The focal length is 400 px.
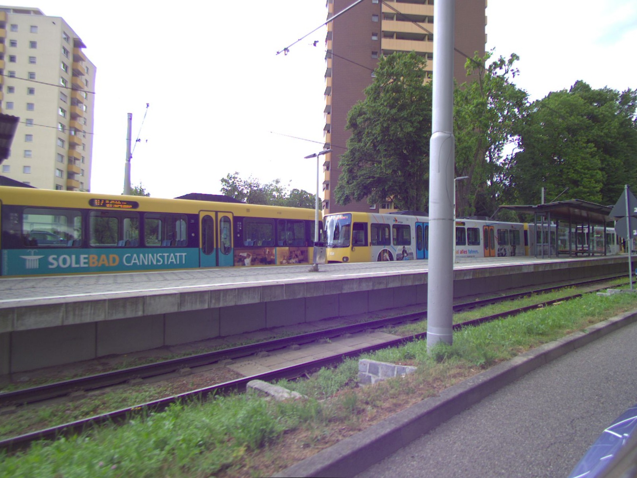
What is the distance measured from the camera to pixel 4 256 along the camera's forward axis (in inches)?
412

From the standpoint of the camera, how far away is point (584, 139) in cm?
4691

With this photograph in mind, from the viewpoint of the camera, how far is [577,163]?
47102 mm

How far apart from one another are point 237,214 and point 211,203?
1.16 meters

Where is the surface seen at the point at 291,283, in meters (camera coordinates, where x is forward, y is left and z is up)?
(8.75, 0.61, -0.94)

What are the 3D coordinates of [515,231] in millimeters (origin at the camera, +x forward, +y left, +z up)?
(30688, -14904, 548)

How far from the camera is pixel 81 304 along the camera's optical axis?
19.5 feet

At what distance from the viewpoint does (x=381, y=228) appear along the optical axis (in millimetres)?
24442

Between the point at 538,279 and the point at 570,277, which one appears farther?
the point at 570,277

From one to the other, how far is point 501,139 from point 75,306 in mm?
41642

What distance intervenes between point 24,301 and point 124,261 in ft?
23.2

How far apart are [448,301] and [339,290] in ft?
17.8

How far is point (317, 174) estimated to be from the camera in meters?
13.5

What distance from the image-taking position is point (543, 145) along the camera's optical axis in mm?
48259

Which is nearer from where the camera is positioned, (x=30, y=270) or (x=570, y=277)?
(x=30, y=270)

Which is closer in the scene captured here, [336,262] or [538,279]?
[336,262]

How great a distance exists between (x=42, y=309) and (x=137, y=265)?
293 inches

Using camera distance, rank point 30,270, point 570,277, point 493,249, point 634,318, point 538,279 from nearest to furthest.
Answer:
1. point 634,318
2. point 30,270
3. point 538,279
4. point 570,277
5. point 493,249

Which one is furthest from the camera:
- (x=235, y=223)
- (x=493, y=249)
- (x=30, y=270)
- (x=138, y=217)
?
(x=493, y=249)

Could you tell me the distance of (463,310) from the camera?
1207 centimetres

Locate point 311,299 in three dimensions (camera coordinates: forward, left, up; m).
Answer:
(10.07, 0.20, -1.47)

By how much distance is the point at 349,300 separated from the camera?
1100cm

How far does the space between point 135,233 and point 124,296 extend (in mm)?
8029
